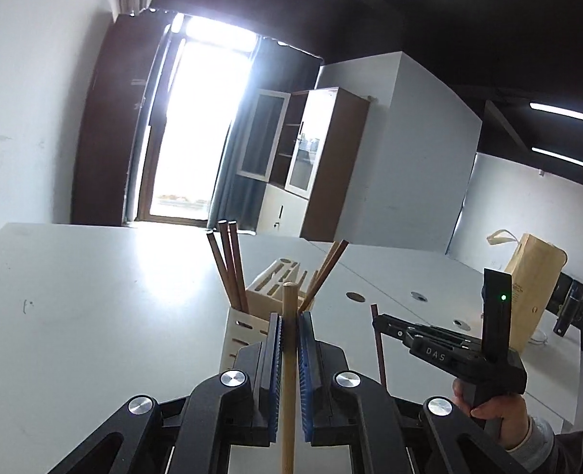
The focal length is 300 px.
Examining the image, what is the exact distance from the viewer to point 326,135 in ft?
8.277

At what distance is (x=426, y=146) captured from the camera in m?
2.678

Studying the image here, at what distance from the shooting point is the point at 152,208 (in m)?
3.262

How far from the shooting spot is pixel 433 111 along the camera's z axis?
258.2 centimetres

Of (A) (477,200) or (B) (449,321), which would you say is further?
(A) (477,200)

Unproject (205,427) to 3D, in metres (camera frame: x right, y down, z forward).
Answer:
(-0.022, 0.047, 0.060)

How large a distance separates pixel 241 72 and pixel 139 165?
1.607 metres

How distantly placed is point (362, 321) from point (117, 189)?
2105mm

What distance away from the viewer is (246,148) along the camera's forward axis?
10.830 ft

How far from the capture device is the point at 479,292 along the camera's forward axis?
1189 mm

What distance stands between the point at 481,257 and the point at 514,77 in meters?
3.285

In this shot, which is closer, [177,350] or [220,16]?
[177,350]

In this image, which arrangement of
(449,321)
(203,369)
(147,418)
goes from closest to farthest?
1. (147,418)
2. (203,369)
3. (449,321)

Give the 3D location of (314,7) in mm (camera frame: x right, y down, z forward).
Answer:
(249, -2416, 2410)

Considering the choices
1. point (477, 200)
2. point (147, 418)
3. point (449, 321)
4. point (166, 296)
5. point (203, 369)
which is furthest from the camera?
point (477, 200)

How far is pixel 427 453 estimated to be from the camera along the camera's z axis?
2.33 inches

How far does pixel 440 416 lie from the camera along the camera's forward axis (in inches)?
2.40

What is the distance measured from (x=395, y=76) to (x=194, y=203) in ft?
8.715

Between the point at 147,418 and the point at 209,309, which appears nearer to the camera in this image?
the point at 147,418

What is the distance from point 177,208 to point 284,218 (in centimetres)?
139.5

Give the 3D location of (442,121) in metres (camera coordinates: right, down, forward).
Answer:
(1.592, -1.231, 2.665)

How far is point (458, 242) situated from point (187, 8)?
17.652 ft

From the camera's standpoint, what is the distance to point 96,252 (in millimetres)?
657
